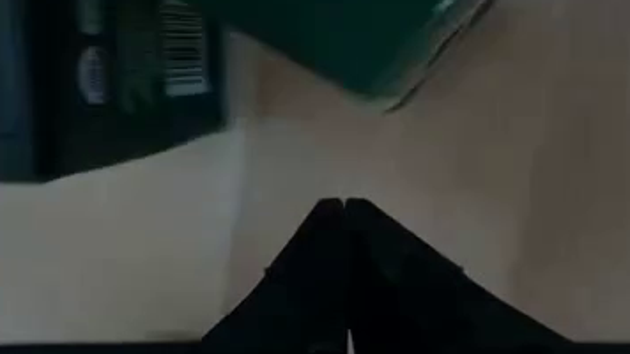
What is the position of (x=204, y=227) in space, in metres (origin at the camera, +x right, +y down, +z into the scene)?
(-0.038, 0.017, 0.196)

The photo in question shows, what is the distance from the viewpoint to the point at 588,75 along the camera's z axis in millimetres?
150

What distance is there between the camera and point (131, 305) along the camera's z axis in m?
0.212

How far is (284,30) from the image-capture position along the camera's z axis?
0.362ft

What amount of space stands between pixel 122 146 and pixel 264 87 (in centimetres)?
6.0

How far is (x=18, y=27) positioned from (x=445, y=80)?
0.109m

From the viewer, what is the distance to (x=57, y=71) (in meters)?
0.109

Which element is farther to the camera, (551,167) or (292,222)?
(292,222)

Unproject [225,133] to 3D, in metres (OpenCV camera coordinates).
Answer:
(-0.029, -0.014, 0.186)

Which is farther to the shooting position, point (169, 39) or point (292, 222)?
point (292, 222)

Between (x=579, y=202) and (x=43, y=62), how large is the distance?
0.137 metres

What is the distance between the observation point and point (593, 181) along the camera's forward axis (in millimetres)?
156

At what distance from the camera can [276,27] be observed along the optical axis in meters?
0.110

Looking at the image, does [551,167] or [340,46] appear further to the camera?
[551,167]

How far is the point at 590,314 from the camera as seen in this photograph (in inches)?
6.43

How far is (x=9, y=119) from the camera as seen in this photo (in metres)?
0.107

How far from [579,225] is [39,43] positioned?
141 millimetres
